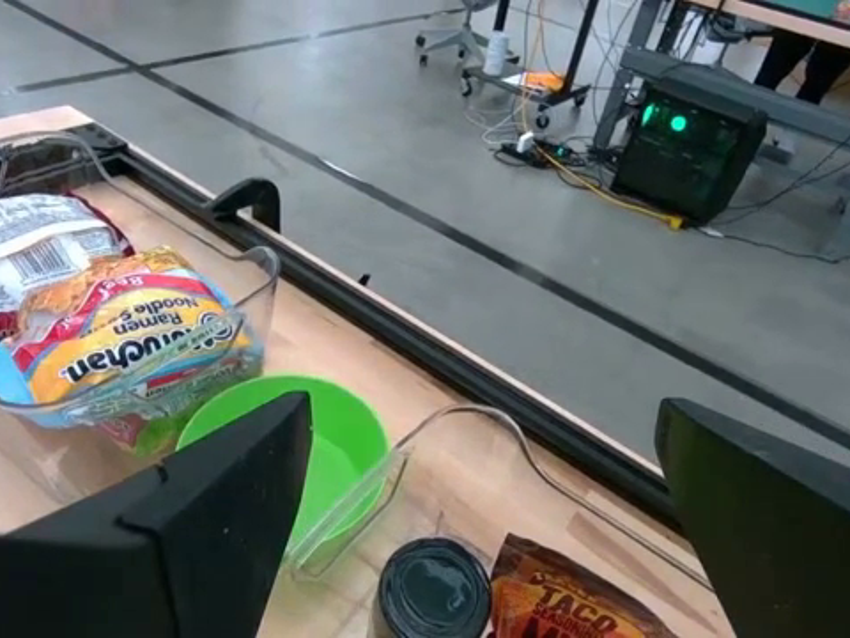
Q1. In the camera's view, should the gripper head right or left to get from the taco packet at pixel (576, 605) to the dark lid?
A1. left

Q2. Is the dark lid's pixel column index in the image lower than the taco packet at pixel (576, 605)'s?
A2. yes

